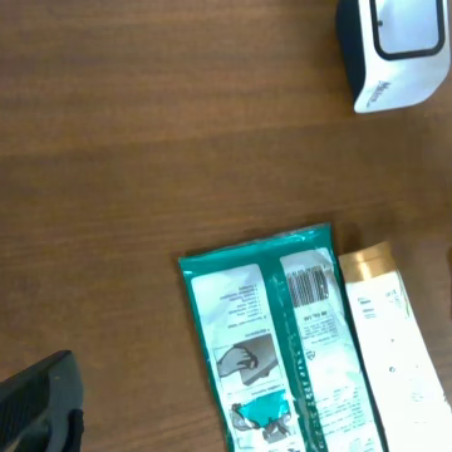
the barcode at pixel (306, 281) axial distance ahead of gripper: 24.2 centimetres
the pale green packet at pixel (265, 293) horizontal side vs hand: Left
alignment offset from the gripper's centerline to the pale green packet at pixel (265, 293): 1.8 centimetres to the left, 14.0 centimetres down
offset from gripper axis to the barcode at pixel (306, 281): 1.9 centimetres to the right, 13.7 centimetres down
